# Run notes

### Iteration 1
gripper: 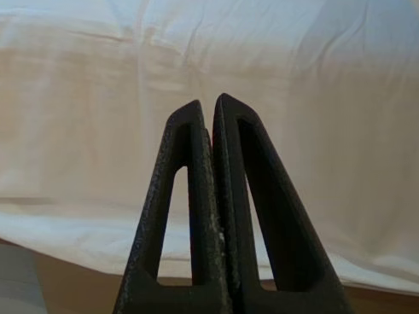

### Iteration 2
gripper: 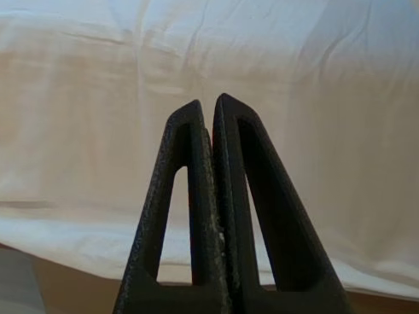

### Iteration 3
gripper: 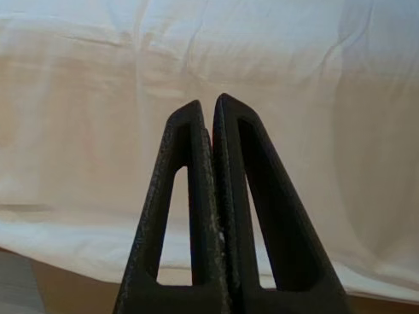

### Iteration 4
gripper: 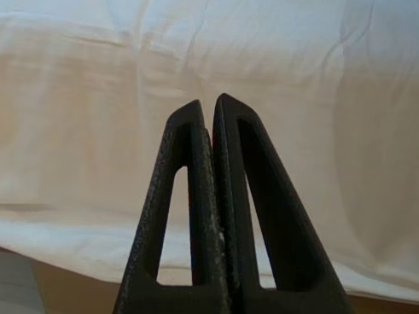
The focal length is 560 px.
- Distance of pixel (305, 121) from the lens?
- 468 millimeters.
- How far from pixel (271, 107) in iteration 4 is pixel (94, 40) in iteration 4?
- 159 millimeters.
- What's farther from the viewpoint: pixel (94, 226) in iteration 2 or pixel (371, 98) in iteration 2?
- Pixel (94, 226) in iteration 2.
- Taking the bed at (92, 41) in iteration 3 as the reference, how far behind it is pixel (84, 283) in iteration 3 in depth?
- 273 millimeters.
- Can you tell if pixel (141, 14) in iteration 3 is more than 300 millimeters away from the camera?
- Yes.
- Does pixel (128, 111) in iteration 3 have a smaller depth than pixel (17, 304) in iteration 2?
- Yes.
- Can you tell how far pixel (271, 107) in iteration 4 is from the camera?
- 466 millimeters.
